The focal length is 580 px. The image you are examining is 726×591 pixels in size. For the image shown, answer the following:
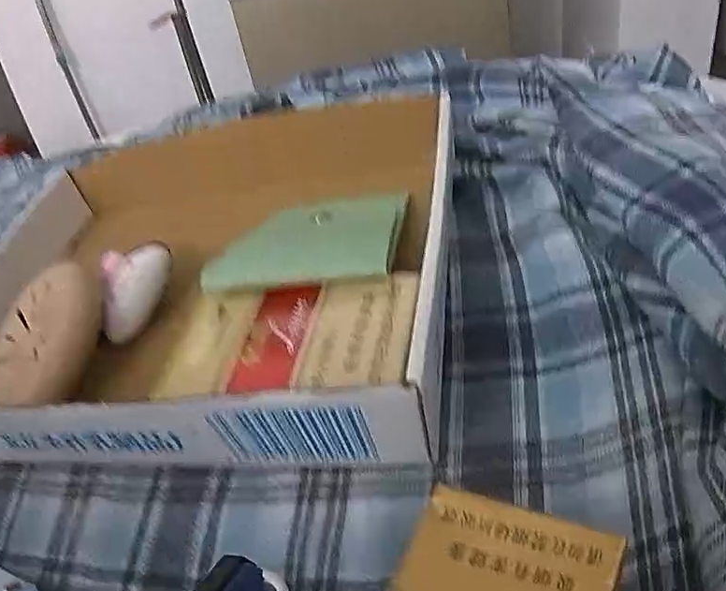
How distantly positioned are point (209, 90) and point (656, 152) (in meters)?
1.330

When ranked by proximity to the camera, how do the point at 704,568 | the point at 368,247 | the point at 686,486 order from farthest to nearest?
the point at 368,247
the point at 686,486
the point at 704,568

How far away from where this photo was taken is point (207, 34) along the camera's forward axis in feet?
4.944

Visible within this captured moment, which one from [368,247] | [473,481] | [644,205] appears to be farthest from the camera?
[368,247]

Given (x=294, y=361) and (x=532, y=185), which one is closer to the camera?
(x=294, y=361)

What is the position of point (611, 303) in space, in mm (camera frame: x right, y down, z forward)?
(91, 1, 199)

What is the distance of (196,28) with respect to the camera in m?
1.494

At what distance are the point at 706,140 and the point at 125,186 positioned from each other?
0.318 m

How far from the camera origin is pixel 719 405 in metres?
0.145

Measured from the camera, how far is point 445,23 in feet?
3.408

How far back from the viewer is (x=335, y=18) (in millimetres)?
1038

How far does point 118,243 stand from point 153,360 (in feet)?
0.365

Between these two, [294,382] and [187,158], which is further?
[187,158]

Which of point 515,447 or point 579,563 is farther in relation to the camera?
point 515,447

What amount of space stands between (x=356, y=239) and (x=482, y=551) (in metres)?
0.131

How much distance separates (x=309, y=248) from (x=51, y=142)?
188.4 cm

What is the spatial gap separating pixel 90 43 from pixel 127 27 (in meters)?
0.136

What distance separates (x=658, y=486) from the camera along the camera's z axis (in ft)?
0.470

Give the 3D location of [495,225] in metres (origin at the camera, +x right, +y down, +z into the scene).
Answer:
(0.058, -0.032, 0.250)

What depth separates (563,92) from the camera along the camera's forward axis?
25.8 cm

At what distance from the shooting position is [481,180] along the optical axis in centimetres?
28.1

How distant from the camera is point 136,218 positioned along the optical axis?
13.00 inches

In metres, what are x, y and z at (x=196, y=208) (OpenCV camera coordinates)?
(-0.097, -0.051, 0.319)
